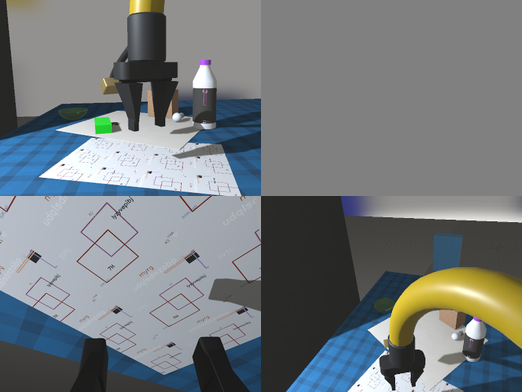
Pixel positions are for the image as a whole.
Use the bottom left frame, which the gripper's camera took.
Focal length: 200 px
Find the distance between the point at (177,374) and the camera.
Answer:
26.5 cm
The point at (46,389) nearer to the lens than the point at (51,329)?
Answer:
No
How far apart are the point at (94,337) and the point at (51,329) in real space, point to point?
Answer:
4.3 cm
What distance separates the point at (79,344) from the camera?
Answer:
21.9 cm
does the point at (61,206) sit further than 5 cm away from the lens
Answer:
Yes
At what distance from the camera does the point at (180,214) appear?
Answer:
12.1 cm
